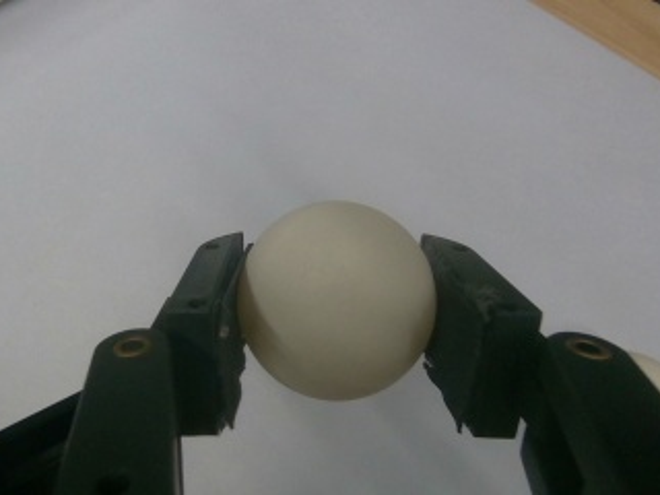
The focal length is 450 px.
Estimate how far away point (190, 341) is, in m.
0.072
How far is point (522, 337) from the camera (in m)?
0.070
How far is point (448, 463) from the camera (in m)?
0.193
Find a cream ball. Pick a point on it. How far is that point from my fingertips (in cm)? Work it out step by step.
Where the fingertips would meet: at (321, 273), depth ≈ 11.2 cm
Cream ball: at (335, 279), depth ≈ 7.4 cm
Forward = object depth − fingertip depth = 7.4 − 11.2 = -3.8 cm
Right of the fingertips ≈ -0.1 cm
Down from the fingertips ≈ -0.1 cm
Distance = √(forward² + right² + down²) = √((-3.8)² + (-0.1)² + (-0.1)²) = 3.8 cm
